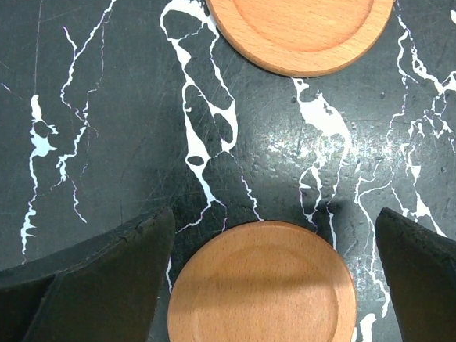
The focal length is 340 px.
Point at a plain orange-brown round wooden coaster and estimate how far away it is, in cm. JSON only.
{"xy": [263, 300], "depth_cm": 15.9}
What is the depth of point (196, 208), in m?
0.158
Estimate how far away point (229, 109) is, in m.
0.157
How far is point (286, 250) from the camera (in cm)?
15.8
